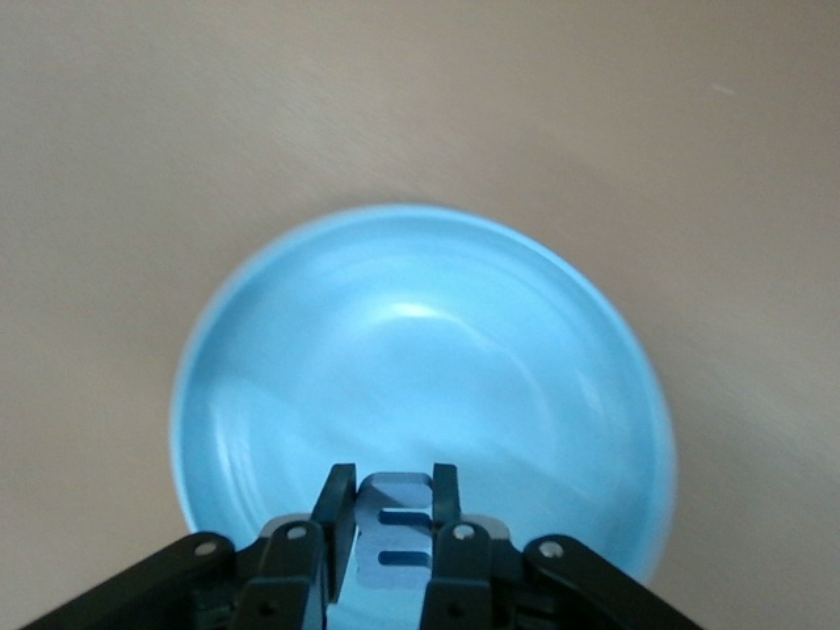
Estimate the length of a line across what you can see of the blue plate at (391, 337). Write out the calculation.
Actual size ≈ 18.9 cm
Edge pixels: (181, 364), (663, 403)
Size in pixels = √((663 − 181)² + (403 − 364)²) = 484 px
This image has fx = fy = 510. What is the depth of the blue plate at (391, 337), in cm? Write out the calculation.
Distance from the camera = focal length × actual size ÷ size in pixels = 510 × 18.9 ÷ 484 = 19.9 cm
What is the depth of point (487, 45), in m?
0.202
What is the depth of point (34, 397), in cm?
24.5
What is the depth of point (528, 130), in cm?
20.3
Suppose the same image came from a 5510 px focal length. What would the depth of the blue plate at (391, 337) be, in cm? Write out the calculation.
Distance from the camera = focal length × actual size ÷ size in pixels = 5510 × 18.9 ÷ 484 = 215.2 cm
